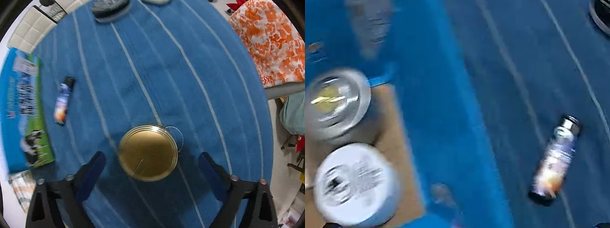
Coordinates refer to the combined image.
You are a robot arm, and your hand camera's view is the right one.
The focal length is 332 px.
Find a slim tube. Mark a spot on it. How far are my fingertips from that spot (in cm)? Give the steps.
Where the fingertips would meet: at (464, 219), depth ≈ 13.1 cm
Slim tube: at (555, 159), depth ≈ 28.5 cm
Forward = object depth − fingertip depth = 28.5 − 13.1 = 15.4 cm
Right of the fingertips ≈ 8.0 cm
Down from the fingertips ≈ -1.1 cm
Total distance = √(forward² + right² + down²) = √(15.4² + 8.0² + (-1.1)²) = 17.4 cm
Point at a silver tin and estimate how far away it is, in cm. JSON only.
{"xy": [336, 109], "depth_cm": 25.9}
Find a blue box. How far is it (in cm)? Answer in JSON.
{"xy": [464, 112], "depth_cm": 19.4}
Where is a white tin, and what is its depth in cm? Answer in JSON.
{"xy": [357, 184], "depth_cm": 25.5}
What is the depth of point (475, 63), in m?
0.327
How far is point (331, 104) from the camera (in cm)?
25.9
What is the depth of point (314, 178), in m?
0.303
